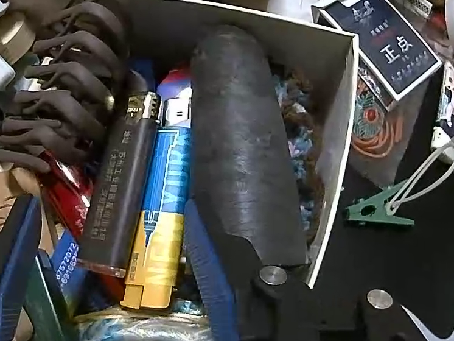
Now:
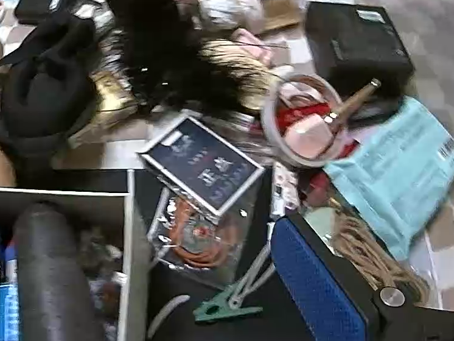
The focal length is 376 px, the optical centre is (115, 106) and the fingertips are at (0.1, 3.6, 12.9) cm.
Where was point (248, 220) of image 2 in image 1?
[413, 118]
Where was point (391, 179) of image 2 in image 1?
out of view
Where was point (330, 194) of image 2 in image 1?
out of view
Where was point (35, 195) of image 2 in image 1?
[229, 12]
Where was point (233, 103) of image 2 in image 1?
out of view
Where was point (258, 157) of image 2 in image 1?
[433, 50]
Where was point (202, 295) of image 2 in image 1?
[357, 190]
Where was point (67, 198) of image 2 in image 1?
[270, 24]
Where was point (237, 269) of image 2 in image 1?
[397, 170]
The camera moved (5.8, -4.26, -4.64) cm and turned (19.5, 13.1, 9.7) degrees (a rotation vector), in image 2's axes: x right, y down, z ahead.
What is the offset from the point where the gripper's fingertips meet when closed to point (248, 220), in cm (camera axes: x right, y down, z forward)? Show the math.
Match in image 1: (413, 118)
Lens distortion: too large to triangulate
Estimated depth: about 28.4 cm
Right of the camera: about 10.9 cm
Down from the camera: about 9.4 cm
Offset = (right, down, depth) - fingertips = (10.9, 9.4, 28.4) - (0.1, 3.6, 12.9) = (10.8, 5.8, 15.5) cm
Would the fingertips close on that exact spot? no
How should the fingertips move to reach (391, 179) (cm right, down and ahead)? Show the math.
Match in image 1: out of view, so can't triangulate
Estimated depth: about 24.3 cm
Right of the camera: about 22.7 cm
Down from the camera: about 6.0 cm
Offset = (right, down, depth) - fingertips = (22.7, 6.0, 24.3) - (0.1, 3.6, 12.9) = (22.6, 2.4, 11.4) cm
Would the fingertips close on that exact spot? no
